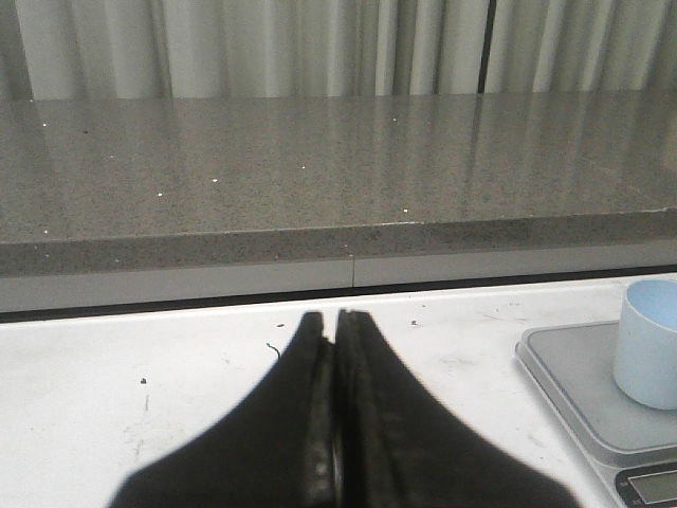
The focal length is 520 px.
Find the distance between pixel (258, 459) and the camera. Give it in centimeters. 6.3cm
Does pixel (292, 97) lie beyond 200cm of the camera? no
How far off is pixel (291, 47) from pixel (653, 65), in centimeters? 84.4cm
